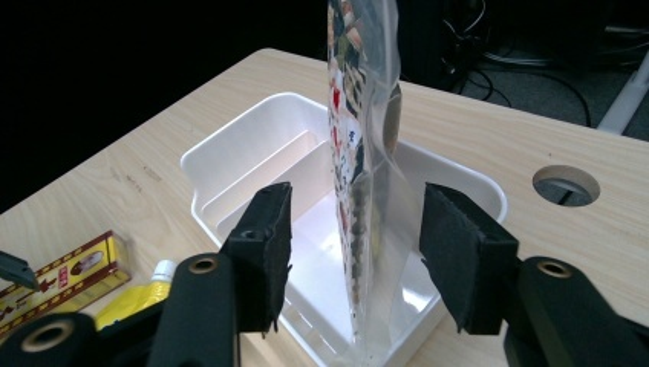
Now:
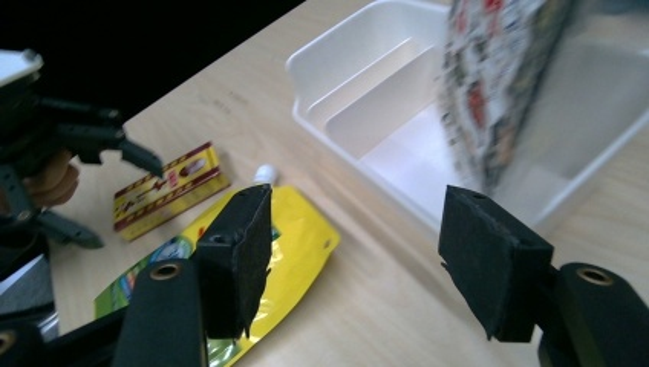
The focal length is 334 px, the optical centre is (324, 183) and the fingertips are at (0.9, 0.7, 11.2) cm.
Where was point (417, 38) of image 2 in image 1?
[314, 130]
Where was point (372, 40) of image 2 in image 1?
[274, 130]
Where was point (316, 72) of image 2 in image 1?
[214, 166]
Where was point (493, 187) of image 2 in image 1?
[361, 305]
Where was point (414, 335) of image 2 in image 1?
out of view
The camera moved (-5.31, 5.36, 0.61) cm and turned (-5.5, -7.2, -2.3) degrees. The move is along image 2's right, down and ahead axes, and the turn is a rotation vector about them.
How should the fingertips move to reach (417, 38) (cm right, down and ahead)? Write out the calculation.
Match in image 1: (314, 130)
Lens distortion: small
Without the rotation = (314, 130) rotated by (5.5, 7.2, 2.3) degrees = (359, 97)
Disparity in y = 97 - 38 = 59 px
Pixels from centre = 97 - 183 = -86 px
Depth = (focal length * move down - pixels from centre * move ahead) / disparity = (334 * 5.36 - (-86) * 0.61) / 59 = (1790.24 - (-52.46)) / 59 = 1842.7 / 59 = 31.2 cm
Right of the camera = (x - centre x) * depth / focal length = (417 - 324) * 31.2 / 334 = 8.7 cm
Down from the camera = (y - centre y) * depth / focal length = (38 - 183) * 31.2 / 334 = -13.5 cm
Offset = (right, down, depth) - fingertips = (8.7, -13.5, 31.2) - (0.9, 0.7, 11.2) = (7.8, -14.2, 20.0) cm
Between the fingers? no
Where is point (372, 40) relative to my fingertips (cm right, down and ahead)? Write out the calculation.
Match in image 1: (274, 130)
Lens distortion: small
Without the rotation = (274, 130) rotated by (5.5, 7.2, 2.3) degrees = (319, 96)
Disparity in y = 96 - 40 = 56 px
Pixels from centre = 96 - 183 = -87 px
Depth = (focal length * move down - pixels from centre * move ahead) / disparity = (334 * 5.36 - (-87) * 0.61) / 56 = (1790.24 - (-53.07)) / 56 = 1843.31 / 56 = 32.9 cm
Right of the camera = (x - centre x) * depth / focal length = (372 - 324) * 32.9 / 334 = 4.7 cm
Down from the camera = (y - centre y) * depth / focal length = (40 - 183) * 32.9 / 334 = -14.1 cm
Offset = (right, down, depth) - fingertips = (4.7, -14.1, 32.9) - (0.9, 0.7, 11.2) = (3.8, -14.8, 21.7) cm
Between the fingers? no
